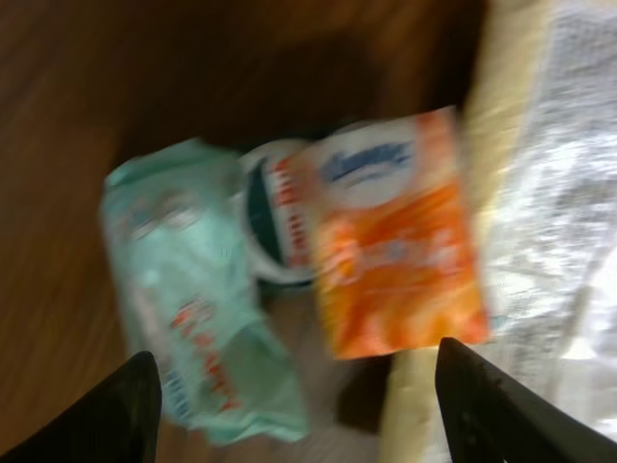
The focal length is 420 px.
Q: How far does the hand have to reach forward to get level with the teal tissue pack near (193, 320)? I need it in mm. Leave out the unit.
A: 55
Q: How far does the hand have to reach forward to get level with the crinkled orange-and-white packet near (392, 252)? I need it in mm. Leave out the unit.
A: 42
Q: As the gripper's camera sees it, which way, up or down, to aim at the crinkled orange-and-white packet near (392, 252)?
A: up
Q: What is the lateral distance, with direction, from the gripper tips to the teal tissue pack near (193, 320)? I need it in mm. Leave out the unit. Count left as positive.
A: 35
Q: How far do I shift left or right to line up with the crinkled orange-and-white packet near (392, 252)? I need it in mm. Leave out the unit. Use signs: + is left.
A: -32
